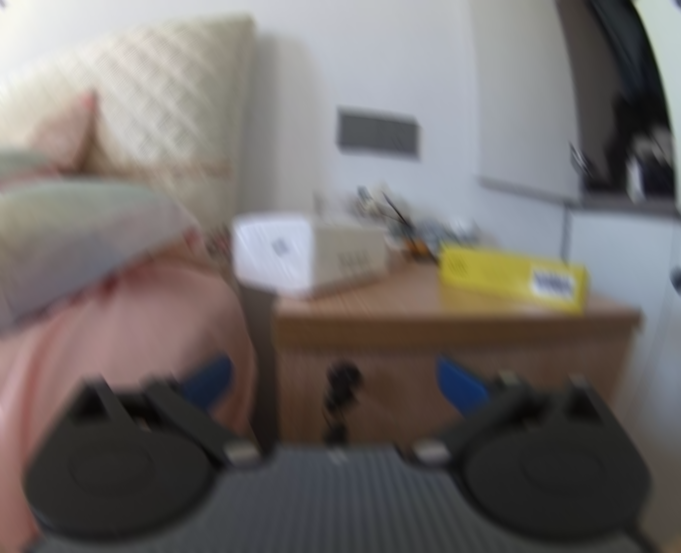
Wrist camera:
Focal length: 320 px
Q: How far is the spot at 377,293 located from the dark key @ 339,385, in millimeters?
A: Somewhere around 97 millimetres.
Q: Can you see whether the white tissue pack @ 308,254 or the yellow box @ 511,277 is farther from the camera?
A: The yellow box is further.
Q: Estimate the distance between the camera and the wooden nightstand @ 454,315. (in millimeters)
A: Maybe 214 millimetres.
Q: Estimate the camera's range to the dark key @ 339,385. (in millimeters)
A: That's 195 millimetres.
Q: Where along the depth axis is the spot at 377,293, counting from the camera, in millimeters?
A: Estimated at 269 millimetres.
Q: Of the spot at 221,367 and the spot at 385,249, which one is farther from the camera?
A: Farther: the spot at 385,249
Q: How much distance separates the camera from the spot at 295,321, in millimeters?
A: The depth is 200 millimetres.
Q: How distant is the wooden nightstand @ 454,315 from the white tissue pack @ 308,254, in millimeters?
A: That's roughly 114 millimetres.
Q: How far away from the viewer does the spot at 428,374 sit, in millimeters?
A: Estimated at 227 millimetres.
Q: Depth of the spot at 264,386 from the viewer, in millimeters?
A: I'd say 638 millimetres.
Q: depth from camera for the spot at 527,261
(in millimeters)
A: The camera is 267 millimetres from the spot at 527,261.
